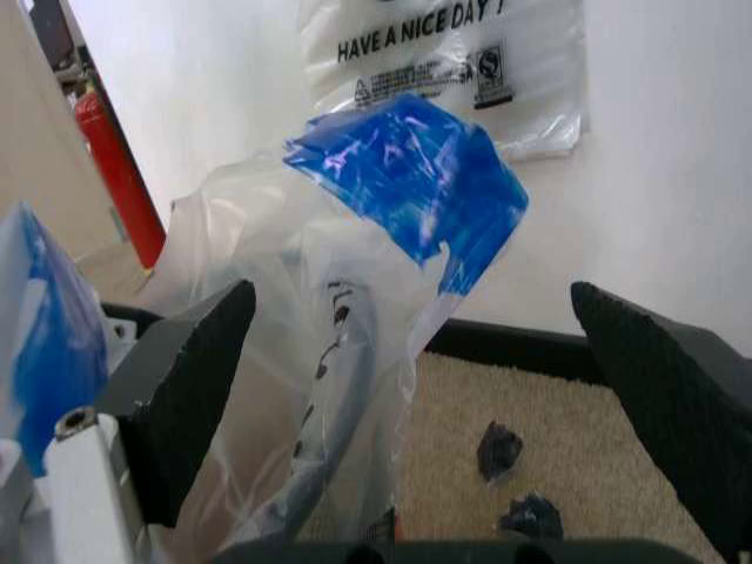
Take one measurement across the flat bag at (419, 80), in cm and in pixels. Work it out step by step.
Physical size ≈ 31.4 cm
Opposite edges: (309, 80), (585, 80)
Apparent size = 585 − 309 = 276 px
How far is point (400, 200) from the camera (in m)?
0.173
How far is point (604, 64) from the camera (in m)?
0.337
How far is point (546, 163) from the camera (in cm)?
39.5
